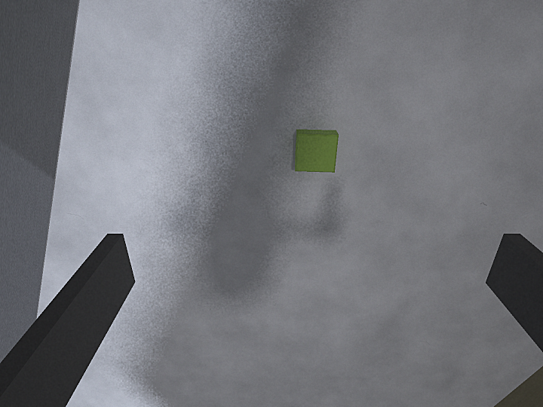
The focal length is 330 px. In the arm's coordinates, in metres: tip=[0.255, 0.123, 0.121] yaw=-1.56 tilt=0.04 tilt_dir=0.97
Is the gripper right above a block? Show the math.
Block: at (316, 150)
Spot straight below the gripper: (296, 121)
Error right in the picture ≈ 0.016 m
Error up in the picture ≈ -0.019 m
Picture right, in the arm's axes = (cos(yaw), sin(yaw)) = (cos(-1.56), sin(-1.56)) = (0.011, -1.000)
Picture up, in the arm's axes = (-sin(yaw), cos(yaw)) = (1.000, 0.011)
Move = error right · picture right + error up · picture up = 0.016 · (0.011, -1.000) + (-0.019) · (1.000, 0.011) = (-0.019, -0.016) m
Target = tip + move = (0.255, 0.123) + (-0.019, -0.016) = (0.236, 0.107) m
Distance to move = √((-0.019)² + (-0.016)²) = 0.025 m
Lined up (within 0.02 m)? 0.025 ≥ 0.02, so no
